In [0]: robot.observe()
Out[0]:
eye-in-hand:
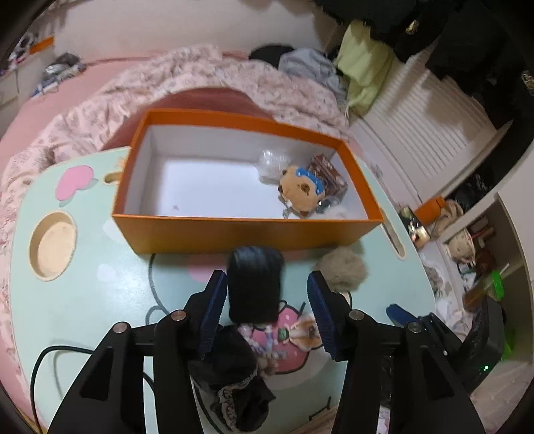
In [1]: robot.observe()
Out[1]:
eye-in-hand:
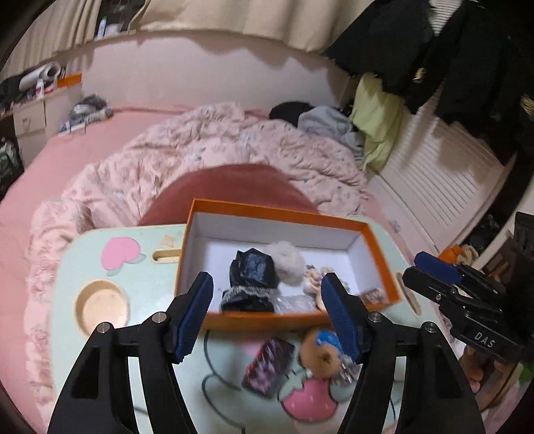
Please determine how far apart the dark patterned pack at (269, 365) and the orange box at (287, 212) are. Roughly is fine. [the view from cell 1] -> 161 millimeters
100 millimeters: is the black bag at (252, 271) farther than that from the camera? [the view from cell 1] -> yep
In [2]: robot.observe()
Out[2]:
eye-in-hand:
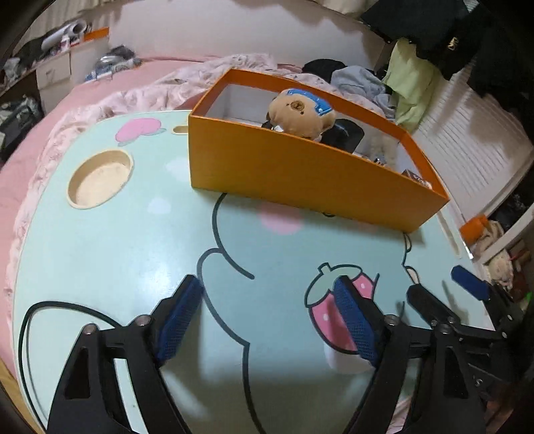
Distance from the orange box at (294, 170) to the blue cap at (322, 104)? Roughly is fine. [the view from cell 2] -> 61 millimeters
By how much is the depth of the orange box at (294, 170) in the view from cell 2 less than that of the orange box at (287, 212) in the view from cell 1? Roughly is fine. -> 98 millimeters
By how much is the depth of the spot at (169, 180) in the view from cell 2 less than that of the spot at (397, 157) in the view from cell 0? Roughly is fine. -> 549 millimeters
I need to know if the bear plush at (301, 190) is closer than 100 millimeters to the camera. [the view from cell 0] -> nope
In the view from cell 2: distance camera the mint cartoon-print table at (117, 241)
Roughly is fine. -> 118 millimeters
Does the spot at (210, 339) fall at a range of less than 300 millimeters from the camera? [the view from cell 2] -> yep
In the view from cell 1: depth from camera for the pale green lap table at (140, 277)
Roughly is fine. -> 191 millimeters
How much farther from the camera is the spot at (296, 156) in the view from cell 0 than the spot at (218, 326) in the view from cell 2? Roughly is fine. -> 143 millimeters
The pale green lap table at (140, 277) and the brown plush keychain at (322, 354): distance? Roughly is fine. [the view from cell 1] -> 206 millimeters
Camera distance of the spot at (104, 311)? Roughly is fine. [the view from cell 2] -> 93 millimeters
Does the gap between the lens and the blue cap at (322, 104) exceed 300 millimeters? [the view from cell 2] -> nope
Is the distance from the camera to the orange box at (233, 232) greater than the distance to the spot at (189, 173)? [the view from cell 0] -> nope
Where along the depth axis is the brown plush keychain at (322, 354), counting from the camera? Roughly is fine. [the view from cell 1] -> 162 millimeters
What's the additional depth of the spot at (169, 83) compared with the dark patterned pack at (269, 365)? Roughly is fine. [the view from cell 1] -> 614 millimeters
